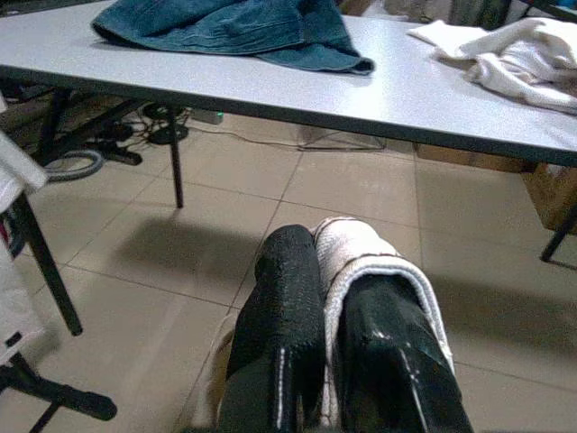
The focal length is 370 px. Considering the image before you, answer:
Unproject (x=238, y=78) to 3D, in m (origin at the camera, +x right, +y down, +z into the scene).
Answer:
(-0.070, -0.173, 0.469)

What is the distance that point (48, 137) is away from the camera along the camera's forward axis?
2.310 feet

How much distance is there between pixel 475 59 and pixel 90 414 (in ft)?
3.295

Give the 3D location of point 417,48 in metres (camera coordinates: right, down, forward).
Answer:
(0.226, -0.301, 0.664)

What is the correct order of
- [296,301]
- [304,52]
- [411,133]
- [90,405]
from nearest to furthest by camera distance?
1. [296,301]
2. [411,133]
3. [304,52]
4. [90,405]

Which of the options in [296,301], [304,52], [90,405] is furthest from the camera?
[90,405]

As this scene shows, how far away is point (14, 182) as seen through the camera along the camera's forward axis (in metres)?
0.504

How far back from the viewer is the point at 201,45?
1.801ft

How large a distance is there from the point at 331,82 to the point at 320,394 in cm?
46.9

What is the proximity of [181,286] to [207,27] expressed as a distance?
726mm

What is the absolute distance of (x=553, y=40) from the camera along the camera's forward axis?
465 mm

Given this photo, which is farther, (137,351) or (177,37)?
(137,351)

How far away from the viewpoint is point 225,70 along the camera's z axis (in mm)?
491

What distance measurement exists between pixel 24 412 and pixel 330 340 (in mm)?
1005

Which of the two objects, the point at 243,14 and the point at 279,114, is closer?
the point at 279,114

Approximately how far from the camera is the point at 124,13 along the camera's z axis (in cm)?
55.5

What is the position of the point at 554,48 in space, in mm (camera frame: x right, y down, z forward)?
(334, -212, 470)

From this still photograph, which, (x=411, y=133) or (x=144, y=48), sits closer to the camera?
(x=411, y=133)

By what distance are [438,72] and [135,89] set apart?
42.6 cm

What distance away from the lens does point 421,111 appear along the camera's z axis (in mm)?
425

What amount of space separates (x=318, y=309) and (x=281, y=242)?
0.022m

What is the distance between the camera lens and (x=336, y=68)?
0.509m

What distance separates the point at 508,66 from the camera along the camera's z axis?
493mm
